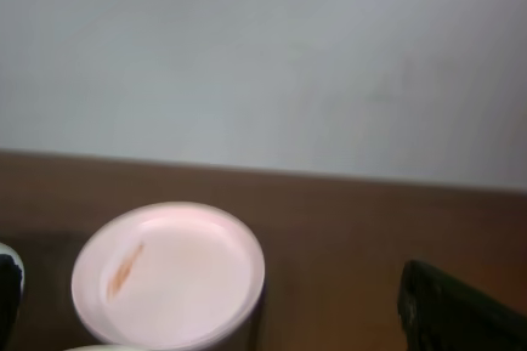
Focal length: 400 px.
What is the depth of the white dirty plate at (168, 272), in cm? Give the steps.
True span ≈ 18.9 cm
Edges: (72, 276), (264, 276)
Span in pixels = 264 − 72 = 192 px
Depth = focal length × true span ÷ span in pixels = 400 × 18.9 ÷ 192 = 39.4 cm
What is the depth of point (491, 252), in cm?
45.2
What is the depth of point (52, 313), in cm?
37.2
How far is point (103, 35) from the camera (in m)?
0.640
